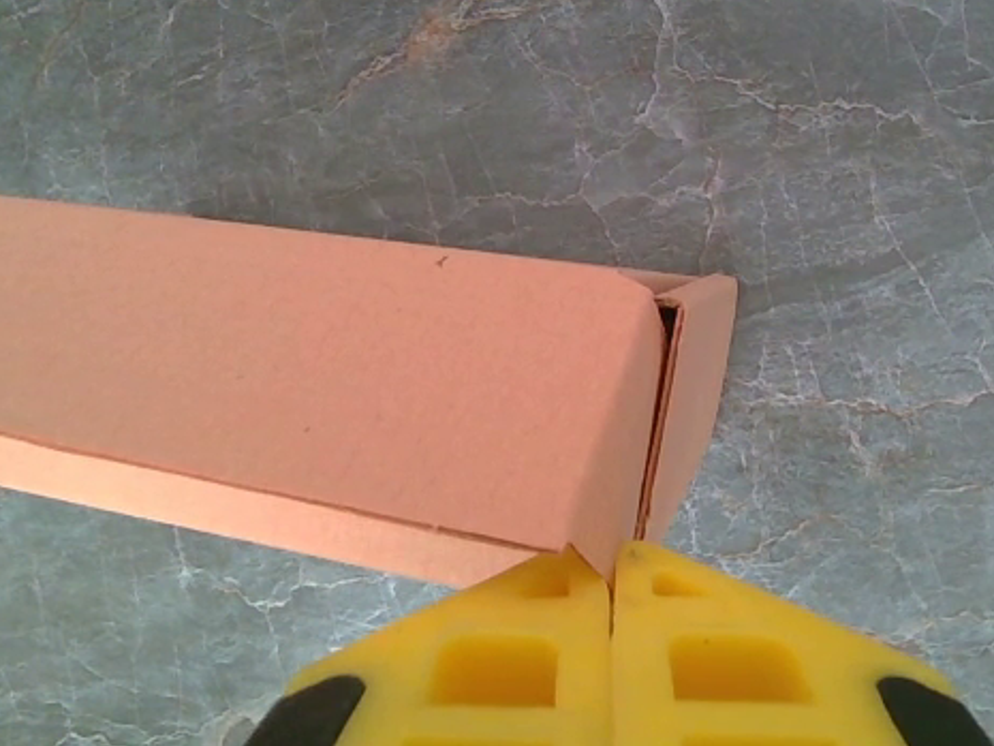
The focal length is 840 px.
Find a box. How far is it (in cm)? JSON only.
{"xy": [426, 413], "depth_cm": 9.4}
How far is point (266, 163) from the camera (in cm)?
23.1
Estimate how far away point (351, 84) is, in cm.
22.6
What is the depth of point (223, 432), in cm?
9.5
